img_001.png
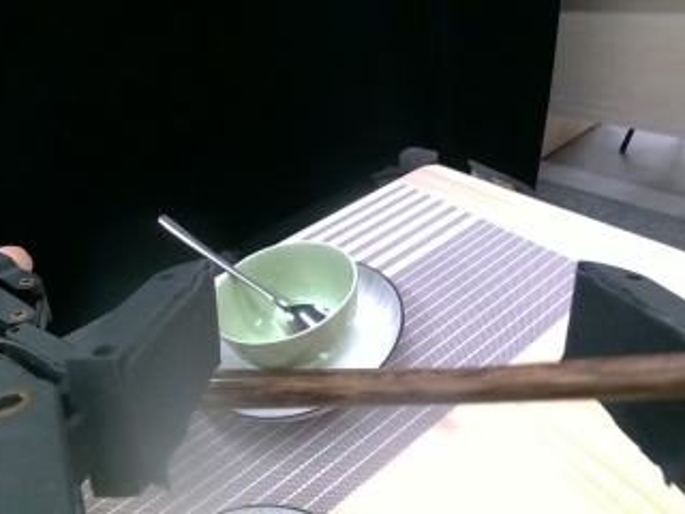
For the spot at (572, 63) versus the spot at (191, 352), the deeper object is the spot at (572, 63).
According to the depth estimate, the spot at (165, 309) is 7.0 centimeters from the camera.
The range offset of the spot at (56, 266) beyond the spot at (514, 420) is 94.2 centimeters.
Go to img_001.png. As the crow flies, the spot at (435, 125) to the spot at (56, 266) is 128.2 centimeters.
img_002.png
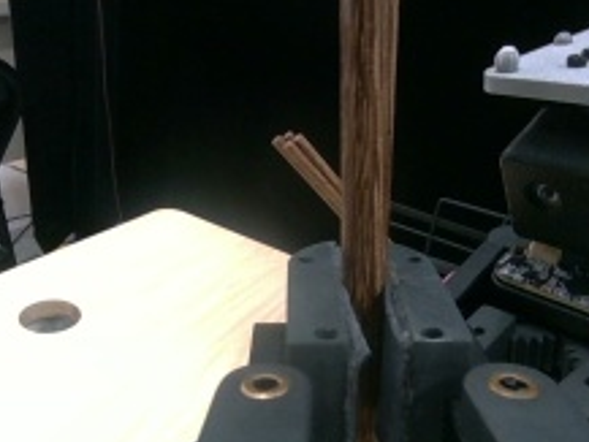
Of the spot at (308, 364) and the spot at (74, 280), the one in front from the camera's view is the spot at (308, 364).
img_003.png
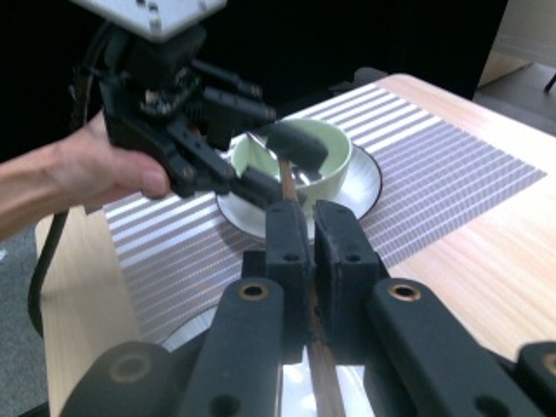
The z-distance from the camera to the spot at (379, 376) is 7.0 centimeters.
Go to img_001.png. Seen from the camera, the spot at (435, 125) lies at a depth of 167.3 centimeters.
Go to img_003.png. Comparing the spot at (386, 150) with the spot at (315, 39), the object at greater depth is the spot at (315, 39).
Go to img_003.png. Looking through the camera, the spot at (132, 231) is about 43.2 centimeters away.
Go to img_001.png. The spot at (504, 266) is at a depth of 44.4 centimeters.
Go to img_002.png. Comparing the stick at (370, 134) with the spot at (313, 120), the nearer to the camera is the stick at (370, 134).
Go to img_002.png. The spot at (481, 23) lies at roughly 108.5 centimeters from the camera.
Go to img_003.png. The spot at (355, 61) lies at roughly 174.1 centimeters from the camera.
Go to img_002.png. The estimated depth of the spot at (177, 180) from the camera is 156.8 centimeters.
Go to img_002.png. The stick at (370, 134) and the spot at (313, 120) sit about 124.4 centimeters from each other.
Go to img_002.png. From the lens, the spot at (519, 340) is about 16.4 centimeters away.
